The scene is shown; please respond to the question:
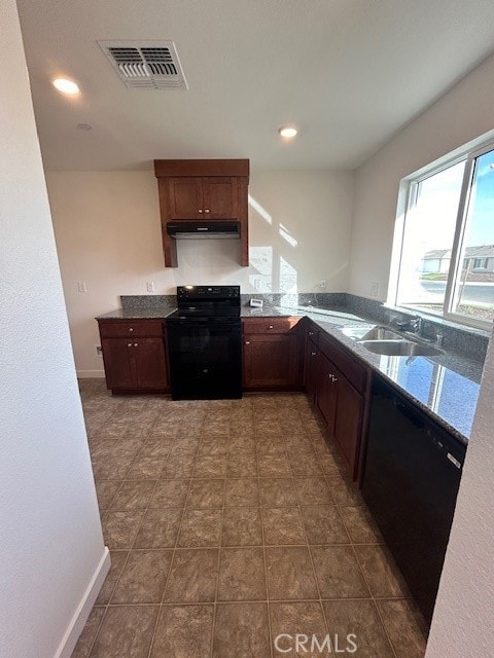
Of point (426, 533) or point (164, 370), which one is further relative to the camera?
point (164, 370)

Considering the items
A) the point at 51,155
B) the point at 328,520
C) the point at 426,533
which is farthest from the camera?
the point at 51,155

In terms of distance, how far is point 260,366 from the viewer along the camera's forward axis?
2.90 metres

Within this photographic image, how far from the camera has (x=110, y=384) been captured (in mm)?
2939

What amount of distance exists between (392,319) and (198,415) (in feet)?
6.48

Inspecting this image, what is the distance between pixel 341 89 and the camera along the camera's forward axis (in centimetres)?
171

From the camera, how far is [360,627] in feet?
3.51

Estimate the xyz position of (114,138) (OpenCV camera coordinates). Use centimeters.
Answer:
(-113, -164, 230)

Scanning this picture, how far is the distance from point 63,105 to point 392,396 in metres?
2.72

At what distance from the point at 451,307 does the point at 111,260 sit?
339cm

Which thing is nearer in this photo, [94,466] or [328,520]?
[328,520]

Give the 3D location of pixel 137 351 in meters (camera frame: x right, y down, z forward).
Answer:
(-1.17, 0.24, 2.87)

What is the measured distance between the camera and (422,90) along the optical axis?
1.70 meters

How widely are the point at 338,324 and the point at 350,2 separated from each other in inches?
72.7

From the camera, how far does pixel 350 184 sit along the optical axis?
10.2ft

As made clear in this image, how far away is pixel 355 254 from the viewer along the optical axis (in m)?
3.14

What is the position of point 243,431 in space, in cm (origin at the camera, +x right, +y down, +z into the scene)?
(-3, 89, 234)

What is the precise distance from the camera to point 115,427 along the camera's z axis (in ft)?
7.99

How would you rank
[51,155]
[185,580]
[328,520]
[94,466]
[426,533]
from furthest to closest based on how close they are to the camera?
1. [51,155]
2. [94,466]
3. [328,520]
4. [185,580]
5. [426,533]

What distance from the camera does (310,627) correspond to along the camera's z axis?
3.51ft

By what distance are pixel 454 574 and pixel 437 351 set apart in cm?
140

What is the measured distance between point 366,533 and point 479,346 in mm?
1197

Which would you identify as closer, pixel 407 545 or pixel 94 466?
pixel 407 545
